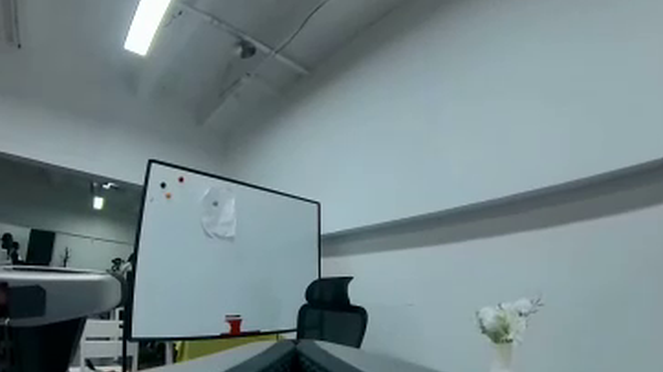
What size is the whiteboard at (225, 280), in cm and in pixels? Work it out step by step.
Real size ≈ 88.8 cm
Edge pixels: (219, 336), (237, 181)
Size in pixels = √((237 − 219)² + (336 − 181)²) = 156 px
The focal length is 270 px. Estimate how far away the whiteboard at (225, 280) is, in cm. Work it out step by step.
Distance from the camera = focal length × real size / size in pixels = 270 × 88.8 / 156 = 153.7 cm
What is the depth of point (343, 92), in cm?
210.8
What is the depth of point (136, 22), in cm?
161.9
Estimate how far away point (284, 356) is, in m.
0.098
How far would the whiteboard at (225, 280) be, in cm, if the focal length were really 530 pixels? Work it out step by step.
Distance from the camera = focal length × real size / size in pixels = 530 × 88.8 / 156 = 301.7 cm
